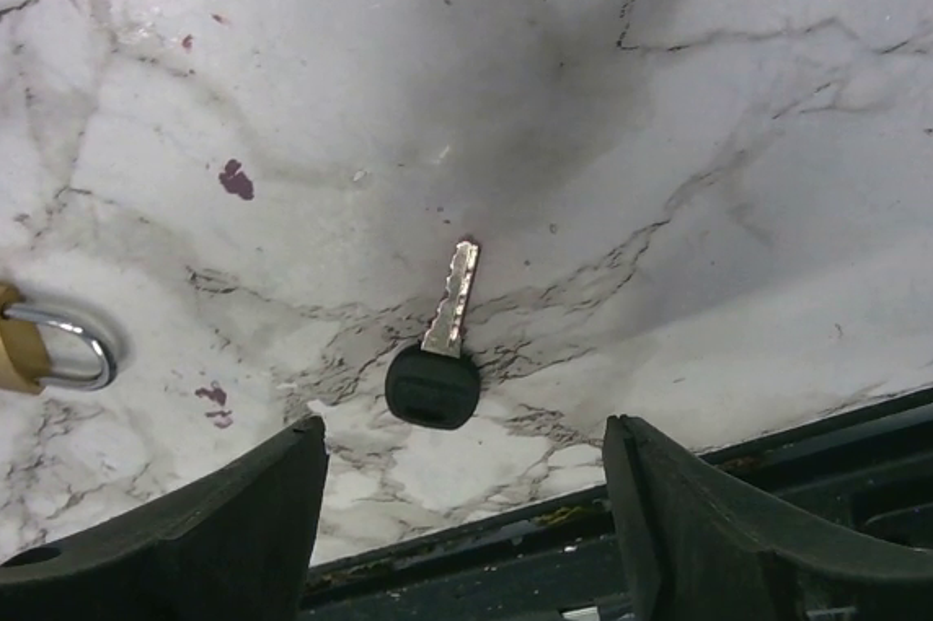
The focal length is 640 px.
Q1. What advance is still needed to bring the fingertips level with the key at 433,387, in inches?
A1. 1.0 inches.

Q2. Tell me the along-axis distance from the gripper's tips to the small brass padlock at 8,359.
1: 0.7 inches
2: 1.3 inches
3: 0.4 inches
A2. 2: 1.3 inches

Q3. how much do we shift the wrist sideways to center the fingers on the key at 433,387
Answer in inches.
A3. Left: 0.4 inches.

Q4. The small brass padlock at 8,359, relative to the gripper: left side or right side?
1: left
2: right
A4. 1: left

